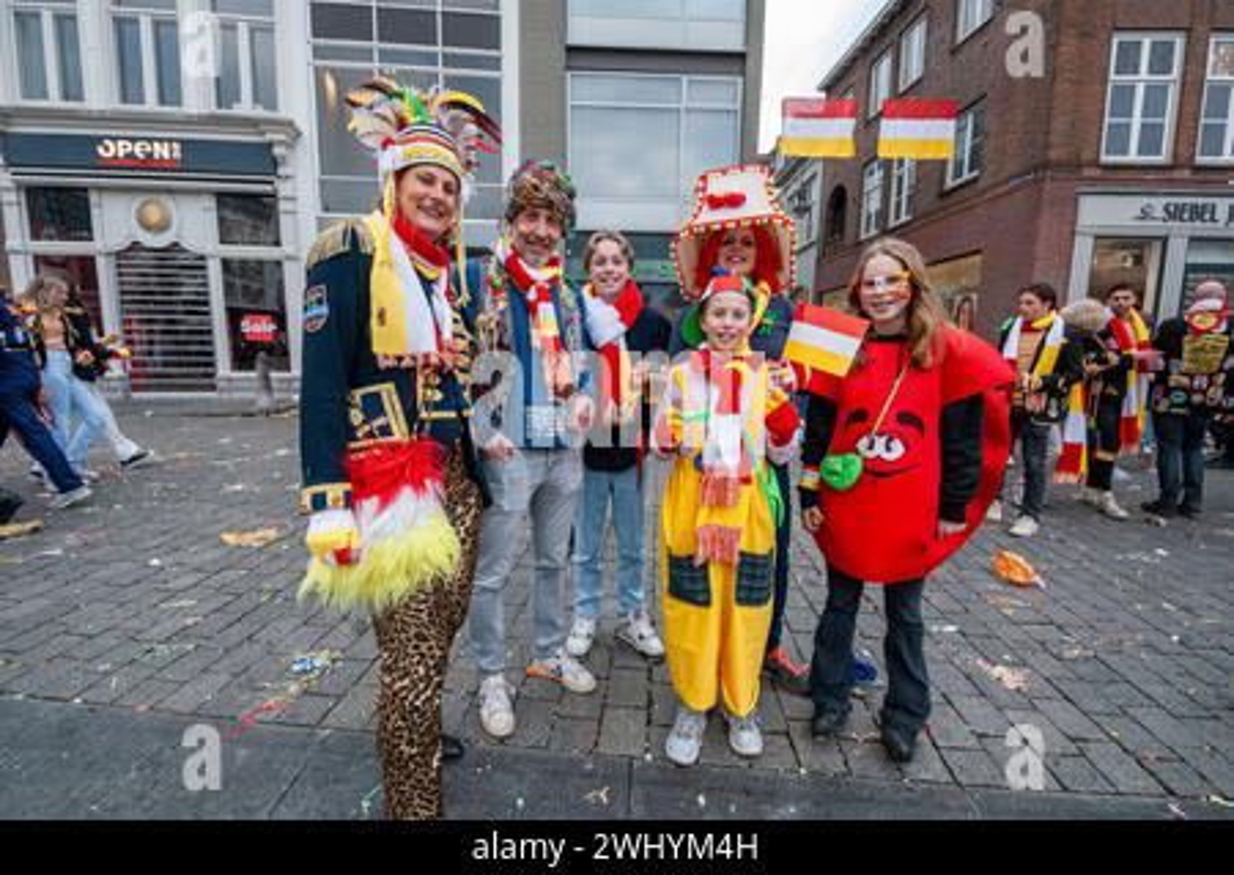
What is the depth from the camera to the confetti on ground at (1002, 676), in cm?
307.4
